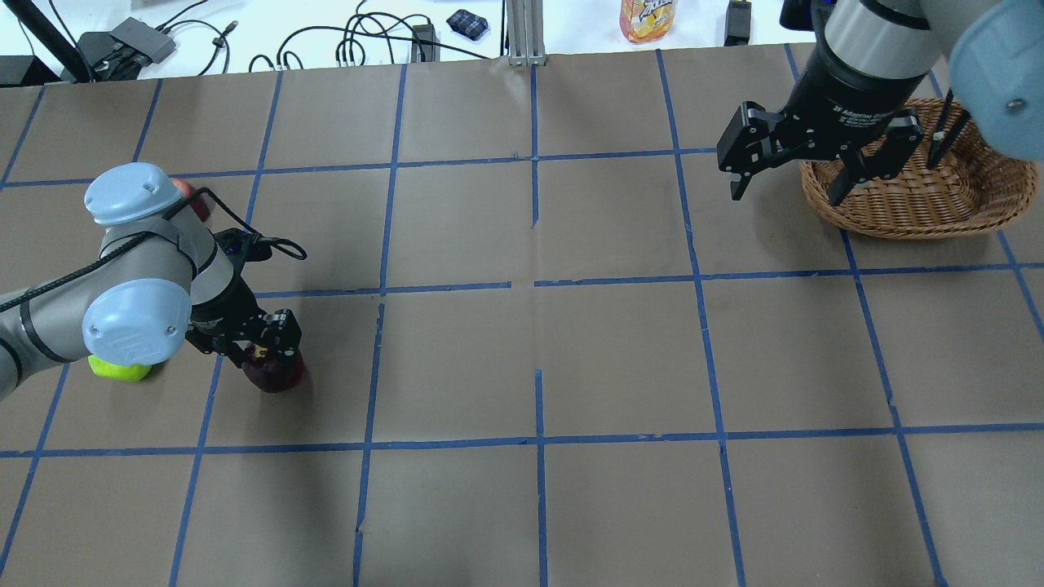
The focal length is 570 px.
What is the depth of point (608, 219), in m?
0.93
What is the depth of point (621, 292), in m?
0.87
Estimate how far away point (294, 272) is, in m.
0.91
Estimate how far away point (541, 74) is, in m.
1.05
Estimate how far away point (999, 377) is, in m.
0.79
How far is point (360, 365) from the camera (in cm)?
84.3
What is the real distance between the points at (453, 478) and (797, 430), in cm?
47.1
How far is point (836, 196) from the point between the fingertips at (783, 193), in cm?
4.6
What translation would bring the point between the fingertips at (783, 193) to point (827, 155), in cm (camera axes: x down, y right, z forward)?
-2.0, 0.5, -7.0
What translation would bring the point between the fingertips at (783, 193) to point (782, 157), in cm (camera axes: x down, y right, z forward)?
-1.8, -3.2, -6.9
